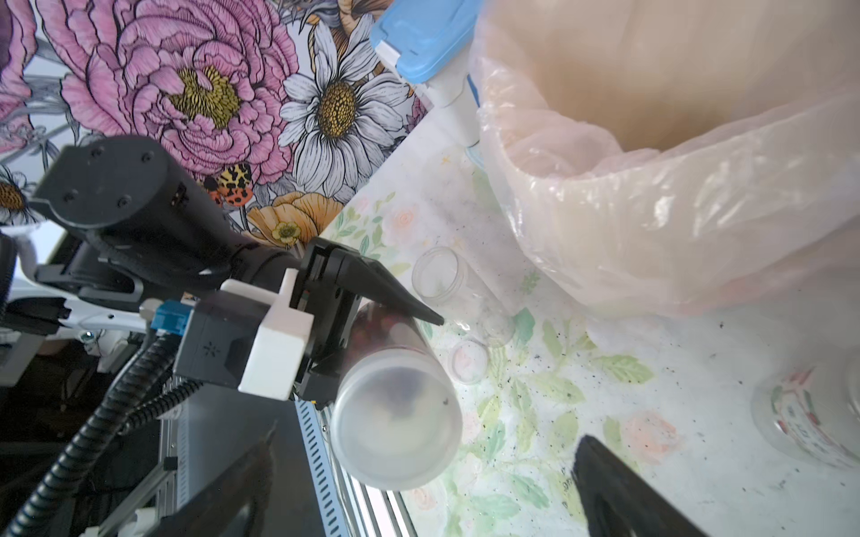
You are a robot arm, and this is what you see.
Query: quick check: the loose lid @ 467,360 left or right of the tool tip
Result: It's right for the loose lid @ 467,360.
Query: distance left right from fingers to the translucent-white lid @ 396,418?
Result: Estimate: 1.1 centimetres to the left.
Query: Teleop check — nudging the hand 5 centimetres forward, would it still be short of the translucent-white lid @ 396,418? Return a boolean.
Result: false
Query: Compute the distance along the gripper's forward axis from the finger tips to the loose lid @ 467,360.
Result: Approximately 26.8 centimetres.
